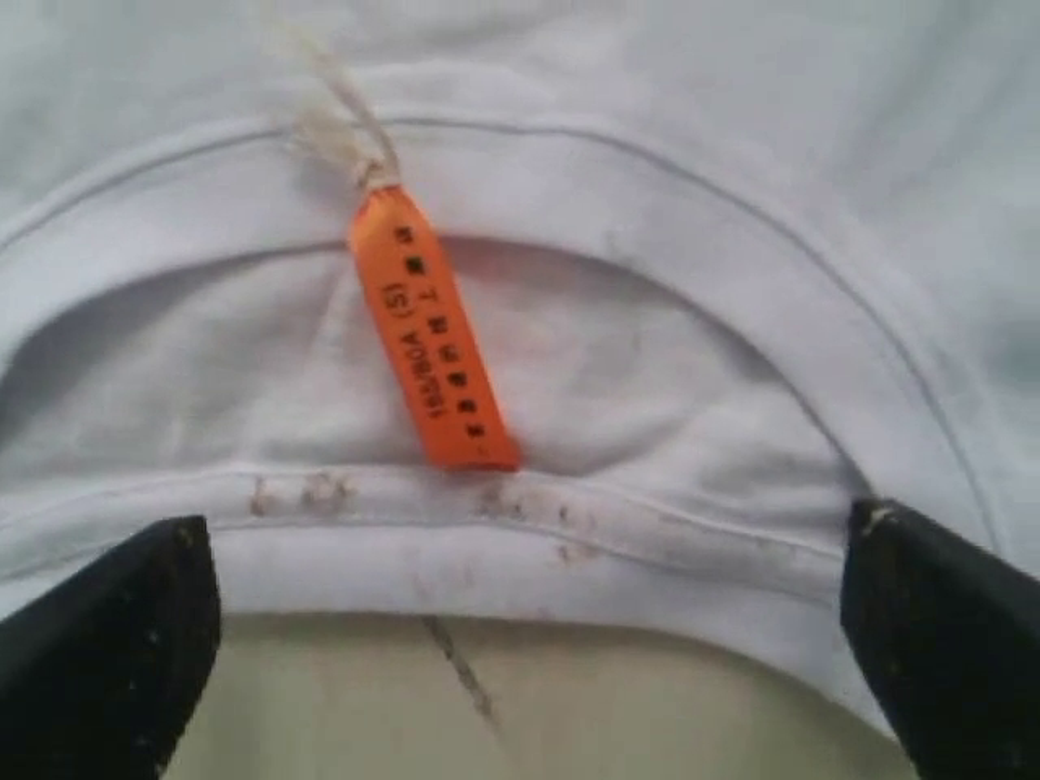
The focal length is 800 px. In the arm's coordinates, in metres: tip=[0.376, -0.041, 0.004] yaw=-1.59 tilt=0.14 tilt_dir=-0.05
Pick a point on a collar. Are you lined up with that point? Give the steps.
Collar: pixel (537, 538)
Spot straight below the gripper: (525, 493)
Error right in the picture ≈ 0.002 m
Error up in the picture ≈ -0.009 m
Picture right, in the arm's axes = (cos(yaw), sin(yaw)) = (cos(-1.59), sin(-1.59)) = (-0.019, -1.000)
Picture up, in the arm's axes = (-sin(yaw), cos(yaw)) = (1.000, -0.019)
Move = error right * picture right + error up * picture up = 0.002 * (-0.019, -1.000) + (-0.009) * (1.000, -0.019) = (-0.009, -0.002) m
Target = tip + move = (0.376, -0.041) + (-0.009, -0.002) = (0.367, -0.043) m
Distance to move = sqrt((-0.009)^2 + (-0.002)^2) = 0.009 m
Lined up (within 0.02 m)? 0.009 < 0.02, so yes
